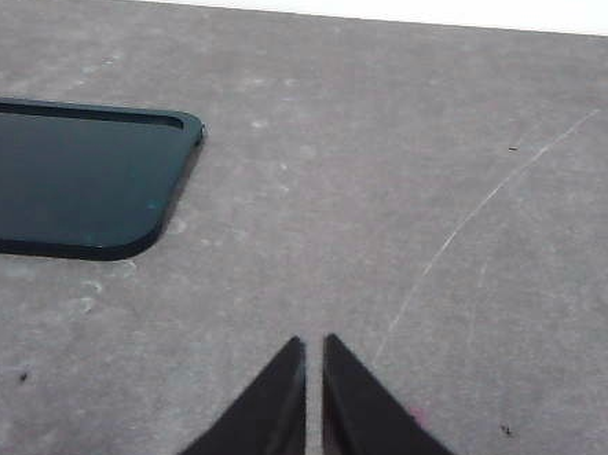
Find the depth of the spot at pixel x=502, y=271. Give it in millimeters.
332 millimeters, roughly.

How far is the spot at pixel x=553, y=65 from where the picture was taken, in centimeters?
I'd estimate 59.5 centimeters.

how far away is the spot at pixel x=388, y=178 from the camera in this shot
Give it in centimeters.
Roughly 40.5 centimeters.

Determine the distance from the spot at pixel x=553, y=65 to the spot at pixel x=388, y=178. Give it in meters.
I'd say 0.294 meters.

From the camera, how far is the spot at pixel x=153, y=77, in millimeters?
512 millimeters from the camera.

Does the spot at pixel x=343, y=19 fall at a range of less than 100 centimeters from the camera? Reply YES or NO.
YES

